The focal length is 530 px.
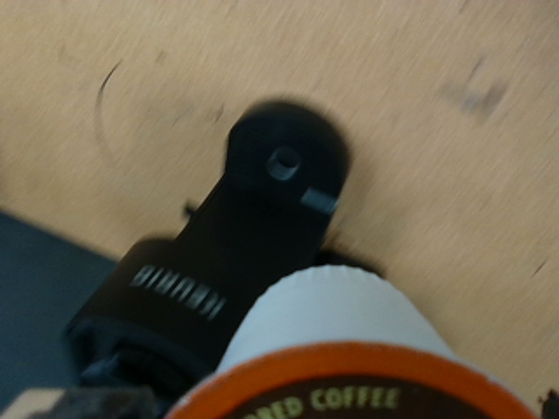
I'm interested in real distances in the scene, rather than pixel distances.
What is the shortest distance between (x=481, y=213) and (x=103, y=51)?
39.6 centimetres

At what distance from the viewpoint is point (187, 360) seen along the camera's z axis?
0.983 feet

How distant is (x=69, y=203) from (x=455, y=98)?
54.1 cm

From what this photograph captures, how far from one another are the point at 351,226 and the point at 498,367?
255 mm

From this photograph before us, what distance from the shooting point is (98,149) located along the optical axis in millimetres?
639

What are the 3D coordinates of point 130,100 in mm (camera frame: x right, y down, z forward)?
(-167, -114, 565)

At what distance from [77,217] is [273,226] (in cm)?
37.1

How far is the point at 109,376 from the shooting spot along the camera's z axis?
355 mm

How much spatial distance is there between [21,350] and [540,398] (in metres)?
0.636

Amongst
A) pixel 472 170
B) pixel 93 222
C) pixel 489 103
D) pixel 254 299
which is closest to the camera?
pixel 254 299

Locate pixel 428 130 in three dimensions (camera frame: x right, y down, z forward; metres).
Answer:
(0.119, -0.067, 0.456)

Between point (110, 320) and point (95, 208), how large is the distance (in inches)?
17.86

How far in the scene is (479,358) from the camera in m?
0.636

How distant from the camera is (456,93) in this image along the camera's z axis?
16.75 inches

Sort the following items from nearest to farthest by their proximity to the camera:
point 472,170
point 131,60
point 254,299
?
point 254,299 → point 472,170 → point 131,60

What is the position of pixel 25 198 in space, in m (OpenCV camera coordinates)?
(-0.377, -0.015, 0.772)

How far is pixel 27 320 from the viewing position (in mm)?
699

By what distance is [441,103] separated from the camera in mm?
436

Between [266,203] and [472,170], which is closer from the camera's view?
[472,170]

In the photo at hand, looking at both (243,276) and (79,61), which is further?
(79,61)

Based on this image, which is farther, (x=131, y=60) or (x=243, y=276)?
(x=131, y=60)

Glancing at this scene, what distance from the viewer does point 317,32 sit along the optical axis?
0.435m

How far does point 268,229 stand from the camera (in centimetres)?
51.0
